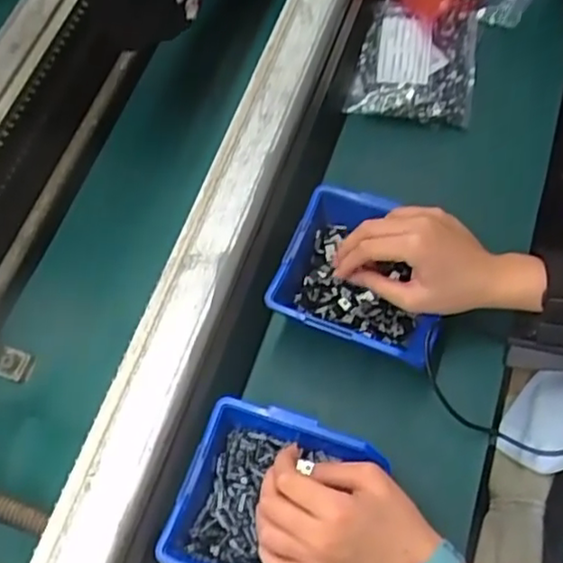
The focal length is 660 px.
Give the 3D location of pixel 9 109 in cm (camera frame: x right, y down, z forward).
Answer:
(-22.9, -14.4, 56.2)

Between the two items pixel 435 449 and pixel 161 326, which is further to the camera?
pixel 435 449

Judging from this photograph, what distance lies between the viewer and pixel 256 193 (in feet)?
1.645

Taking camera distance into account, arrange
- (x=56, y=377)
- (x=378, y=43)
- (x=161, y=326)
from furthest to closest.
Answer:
(x=378, y=43) → (x=56, y=377) → (x=161, y=326)

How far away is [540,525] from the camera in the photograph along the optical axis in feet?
1.619

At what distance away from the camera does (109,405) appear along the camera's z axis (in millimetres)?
443

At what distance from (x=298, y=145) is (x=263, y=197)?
6.8 centimetres

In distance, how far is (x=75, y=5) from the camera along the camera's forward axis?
1.987 ft

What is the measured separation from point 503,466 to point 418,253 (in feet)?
0.663

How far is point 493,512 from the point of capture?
539 mm

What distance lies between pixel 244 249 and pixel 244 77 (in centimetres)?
30.9

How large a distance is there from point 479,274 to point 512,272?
0.027 meters

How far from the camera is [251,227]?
1.648 feet

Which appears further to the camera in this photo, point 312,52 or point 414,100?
point 414,100

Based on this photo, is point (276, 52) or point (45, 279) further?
point (45, 279)

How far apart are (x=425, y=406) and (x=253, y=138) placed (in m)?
0.259

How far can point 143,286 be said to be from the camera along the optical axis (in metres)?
0.662

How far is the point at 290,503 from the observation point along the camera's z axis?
0.419 m

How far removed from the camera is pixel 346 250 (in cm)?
52.2

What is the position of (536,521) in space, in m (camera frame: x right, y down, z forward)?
(0.191, 0.180, 0.496)

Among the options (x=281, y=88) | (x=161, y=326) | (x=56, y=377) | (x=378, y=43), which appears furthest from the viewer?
(x=378, y=43)

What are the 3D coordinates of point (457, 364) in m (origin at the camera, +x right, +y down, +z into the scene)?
(0.153, 0.072, 0.576)
